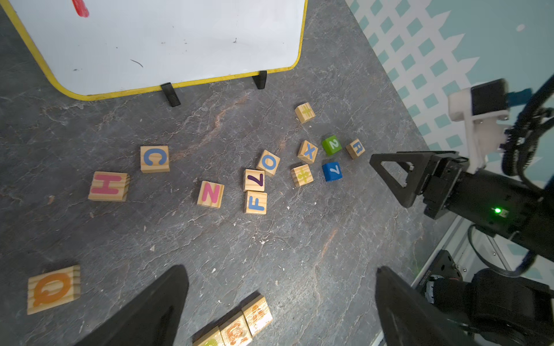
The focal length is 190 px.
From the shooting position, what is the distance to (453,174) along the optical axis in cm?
20.8

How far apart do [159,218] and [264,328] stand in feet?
0.62

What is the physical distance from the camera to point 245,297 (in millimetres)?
254

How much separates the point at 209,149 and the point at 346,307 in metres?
0.32

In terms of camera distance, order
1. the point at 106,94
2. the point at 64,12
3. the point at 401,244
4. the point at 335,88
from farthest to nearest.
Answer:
the point at 335,88 > the point at 401,244 > the point at 106,94 > the point at 64,12

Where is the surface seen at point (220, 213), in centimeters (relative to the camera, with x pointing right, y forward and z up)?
(-8.2, 27.0, -6.0)

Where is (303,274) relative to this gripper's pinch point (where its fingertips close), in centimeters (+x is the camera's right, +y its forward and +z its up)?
(3.8, 19.9, -10.1)

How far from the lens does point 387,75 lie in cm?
55.9

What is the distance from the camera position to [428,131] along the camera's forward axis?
568 millimetres

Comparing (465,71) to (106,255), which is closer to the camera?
(106,255)

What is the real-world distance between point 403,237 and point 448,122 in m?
0.34

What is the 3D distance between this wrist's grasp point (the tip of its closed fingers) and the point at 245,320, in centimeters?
19.1

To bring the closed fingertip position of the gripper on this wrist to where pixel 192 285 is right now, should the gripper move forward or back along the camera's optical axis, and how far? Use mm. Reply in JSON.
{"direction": "forward", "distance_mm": 140}

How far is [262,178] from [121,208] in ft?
0.58

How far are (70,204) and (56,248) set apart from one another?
0.136ft

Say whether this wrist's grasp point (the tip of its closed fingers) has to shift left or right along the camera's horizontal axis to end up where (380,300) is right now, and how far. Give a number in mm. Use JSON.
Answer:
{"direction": "right", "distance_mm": 47}

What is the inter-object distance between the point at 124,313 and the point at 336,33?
62.3cm

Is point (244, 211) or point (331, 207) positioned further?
point (331, 207)

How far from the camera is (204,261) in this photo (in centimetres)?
24.7

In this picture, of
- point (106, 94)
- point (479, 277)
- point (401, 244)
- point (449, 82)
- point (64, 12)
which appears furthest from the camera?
point (449, 82)

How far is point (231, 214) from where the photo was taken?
10.89 inches

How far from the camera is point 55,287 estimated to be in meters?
0.18

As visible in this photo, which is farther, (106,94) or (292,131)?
(292,131)

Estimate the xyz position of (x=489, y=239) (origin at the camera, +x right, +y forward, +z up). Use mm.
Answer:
(571, 525, -183)

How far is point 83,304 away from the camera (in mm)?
194

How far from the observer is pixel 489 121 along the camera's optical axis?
21.1 cm

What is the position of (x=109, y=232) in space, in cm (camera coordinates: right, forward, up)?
(-19.1, 21.7, -6.9)
